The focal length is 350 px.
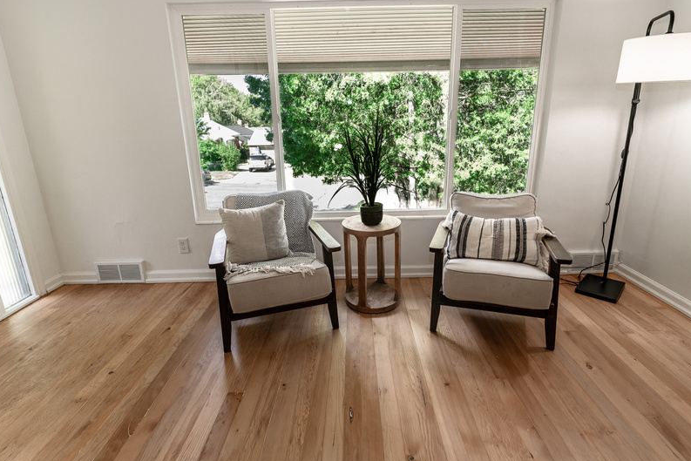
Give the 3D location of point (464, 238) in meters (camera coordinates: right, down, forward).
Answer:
(0.82, 0.05, 2.38)

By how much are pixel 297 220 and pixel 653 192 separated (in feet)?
9.19

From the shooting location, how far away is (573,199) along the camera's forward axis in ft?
9.65

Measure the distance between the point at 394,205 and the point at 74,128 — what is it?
2.72 meters

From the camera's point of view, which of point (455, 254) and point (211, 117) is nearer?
point (455, 254)

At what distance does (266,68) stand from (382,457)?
2713 mm

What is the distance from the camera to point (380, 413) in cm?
176

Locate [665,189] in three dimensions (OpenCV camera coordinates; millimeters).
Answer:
(2428, -316, 2572)

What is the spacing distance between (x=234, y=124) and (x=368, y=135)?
113 cm

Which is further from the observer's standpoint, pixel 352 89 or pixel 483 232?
pixel 352 89

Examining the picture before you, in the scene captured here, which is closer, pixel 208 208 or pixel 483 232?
pixel 483 232

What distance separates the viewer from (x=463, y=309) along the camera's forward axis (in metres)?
2.65

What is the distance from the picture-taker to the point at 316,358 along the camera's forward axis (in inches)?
85.0

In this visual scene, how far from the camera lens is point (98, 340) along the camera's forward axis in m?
2.42

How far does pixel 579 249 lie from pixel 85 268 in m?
4.43

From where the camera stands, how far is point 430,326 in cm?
237

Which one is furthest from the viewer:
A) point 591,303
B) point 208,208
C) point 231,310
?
point 208,208

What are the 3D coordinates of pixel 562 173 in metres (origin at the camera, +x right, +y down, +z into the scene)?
(1.83, -0.48, 2.87)

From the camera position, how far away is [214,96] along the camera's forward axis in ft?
9.33

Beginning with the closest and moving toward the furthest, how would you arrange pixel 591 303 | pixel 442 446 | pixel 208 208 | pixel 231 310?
pixel 442 446 → pixel 231 310 → pixel 591 303 → pixel 208 208

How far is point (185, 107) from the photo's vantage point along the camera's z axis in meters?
2.84

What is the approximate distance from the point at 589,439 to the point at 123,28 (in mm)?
3841

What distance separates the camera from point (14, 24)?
8.57 ft
